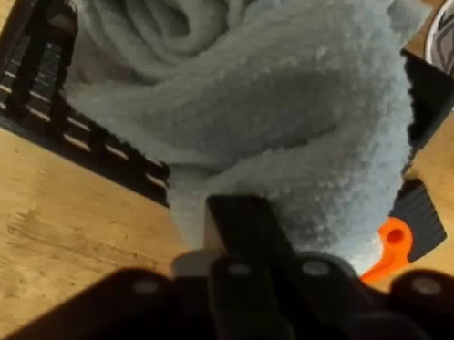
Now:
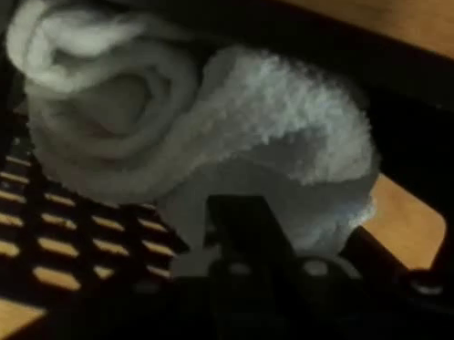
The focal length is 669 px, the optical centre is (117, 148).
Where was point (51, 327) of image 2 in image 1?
on the gripper
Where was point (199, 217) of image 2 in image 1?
moved
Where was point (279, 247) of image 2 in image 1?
on the gripper
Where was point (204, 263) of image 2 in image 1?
on the gripper
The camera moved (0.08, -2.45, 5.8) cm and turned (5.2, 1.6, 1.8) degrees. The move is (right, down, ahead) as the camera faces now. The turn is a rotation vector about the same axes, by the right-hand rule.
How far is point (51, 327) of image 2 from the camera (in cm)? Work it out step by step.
Same point in image 1: it moves with the camera, so can't triangulate
Estimated depth ~ 10.8 cm
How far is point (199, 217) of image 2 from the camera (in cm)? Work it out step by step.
Same point in image 1: it moved, so can't triangulate
Estimated depth ~ 17.1 cm
